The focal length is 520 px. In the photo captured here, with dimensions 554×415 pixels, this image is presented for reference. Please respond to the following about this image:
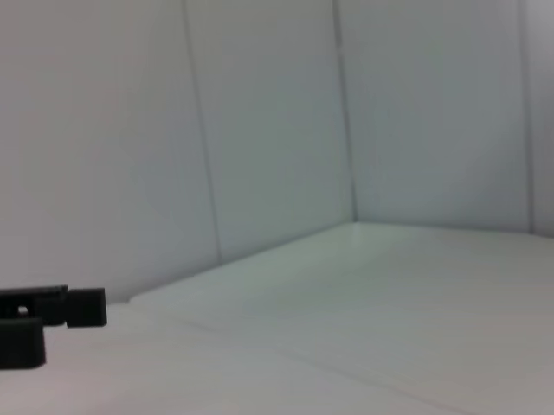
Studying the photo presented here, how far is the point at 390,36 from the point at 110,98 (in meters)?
0.607

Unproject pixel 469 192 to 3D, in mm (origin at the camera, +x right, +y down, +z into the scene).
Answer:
(373, -36, 1048)

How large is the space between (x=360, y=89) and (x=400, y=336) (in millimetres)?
730

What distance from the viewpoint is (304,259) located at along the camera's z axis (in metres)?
1.029

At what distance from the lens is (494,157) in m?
0.999

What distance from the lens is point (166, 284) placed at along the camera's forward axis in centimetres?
91.4

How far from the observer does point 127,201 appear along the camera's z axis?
849 mm

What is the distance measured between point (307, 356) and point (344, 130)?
764mm

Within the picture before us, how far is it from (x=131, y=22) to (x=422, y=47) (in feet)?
1.874

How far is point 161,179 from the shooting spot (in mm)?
892

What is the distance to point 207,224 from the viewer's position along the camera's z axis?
96.8cm

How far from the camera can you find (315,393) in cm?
48.3

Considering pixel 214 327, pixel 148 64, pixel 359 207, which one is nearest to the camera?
pixel 214 327

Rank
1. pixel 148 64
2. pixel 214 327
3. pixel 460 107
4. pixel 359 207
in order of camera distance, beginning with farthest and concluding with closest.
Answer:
pixel 359 207 → pixel 460 107 → pixel 148 64 → pixel 214 327

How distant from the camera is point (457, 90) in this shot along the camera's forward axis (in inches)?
40.58

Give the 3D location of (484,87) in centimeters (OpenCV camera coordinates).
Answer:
(38.0, -23.0, 99.3)

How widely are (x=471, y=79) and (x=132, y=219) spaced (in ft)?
2.218

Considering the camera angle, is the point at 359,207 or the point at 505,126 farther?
the point at 359,207

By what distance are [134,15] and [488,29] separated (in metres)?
0.627

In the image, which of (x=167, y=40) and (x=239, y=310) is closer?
(x=239, y=310)

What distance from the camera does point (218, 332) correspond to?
0.673 m

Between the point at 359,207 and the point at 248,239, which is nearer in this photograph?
the point at 248,239

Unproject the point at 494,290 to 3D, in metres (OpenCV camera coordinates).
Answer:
(0.289, 0.108, 0.718)
